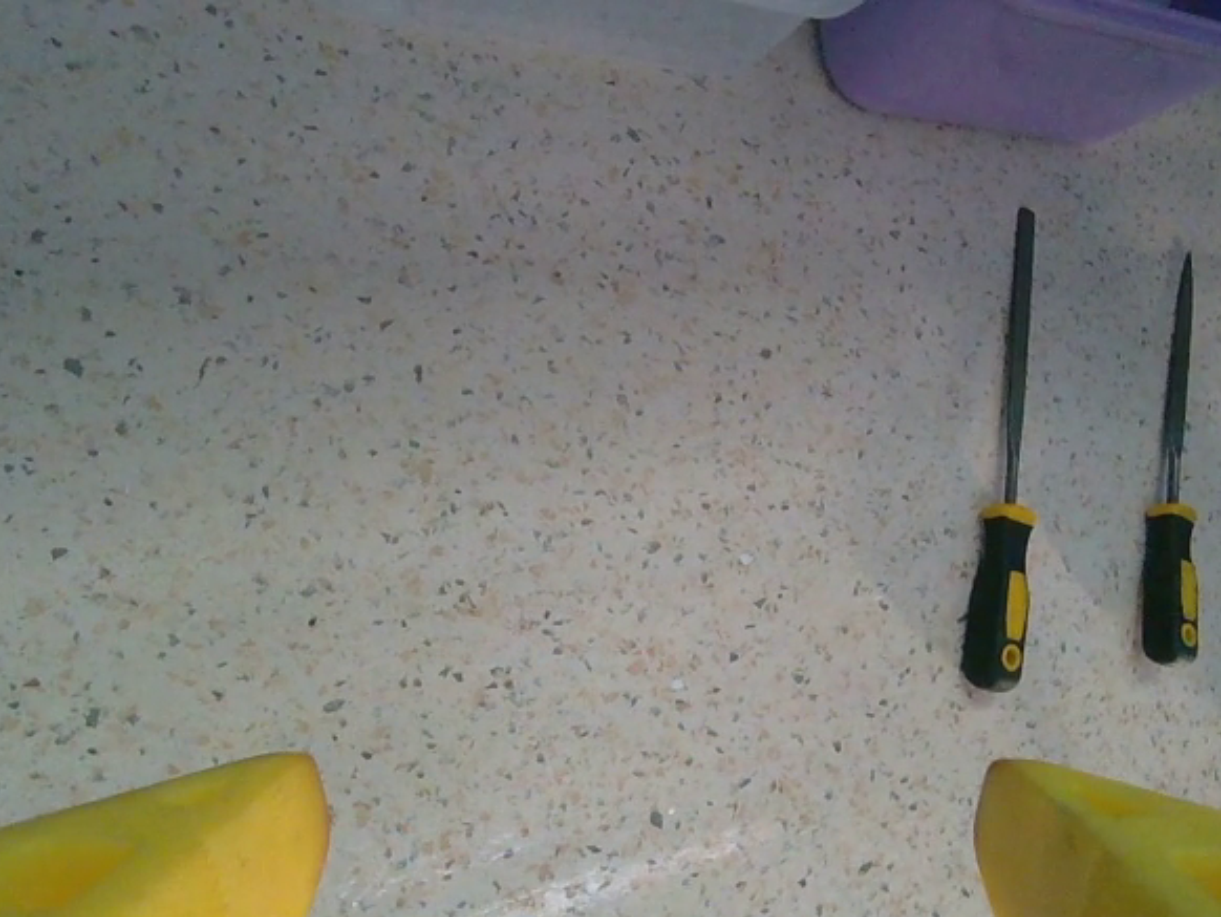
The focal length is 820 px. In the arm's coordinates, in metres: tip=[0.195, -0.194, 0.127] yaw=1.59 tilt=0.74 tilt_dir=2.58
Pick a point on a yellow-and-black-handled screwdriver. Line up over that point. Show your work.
Yellow-and-black-handled screwdriver: at (999, 599)
Spot straight below the gripper: (435, 700)
Offset right in the image ≈ 0.175 m
Offset up in the image ≈ 0.026 m
Image right, in the arm's axes = (cos(yaw), sin(yaw)) = (cos(1.59), sin(1.59)) = (-0.019, 1.000)
Image up, in the arm's axes = (-sin(yaw), cos(yaw)) = (-1.000, -0.019)
Move = offset right × image right + offset up × image up = 0.175 × (-0.019, 1.000) + 0.026 × (-1.000, -0.019) = (-0.029, 0.175) m
Goal = tip + move = (0.195, -0.194) + (-0.029, 0.175) = (0.166, -0.019) m
Distance to move = √((-0.029)² + 0.175²) = 0.177 m
Lined up to begin with (within 0.02 m)? 0.177 ≥ 0.02, so no
